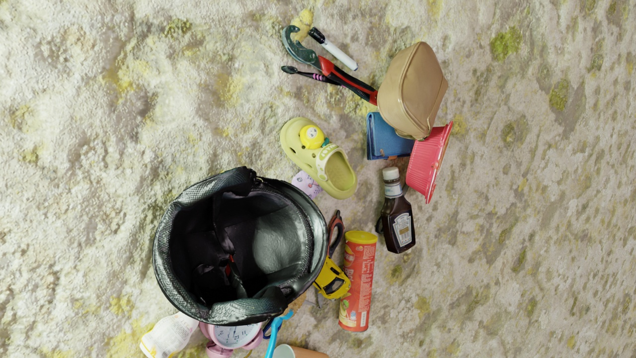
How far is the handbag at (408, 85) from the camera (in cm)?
97.1
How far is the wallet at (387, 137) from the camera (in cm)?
100.9
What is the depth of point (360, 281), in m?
0.972
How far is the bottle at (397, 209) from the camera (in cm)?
104.0
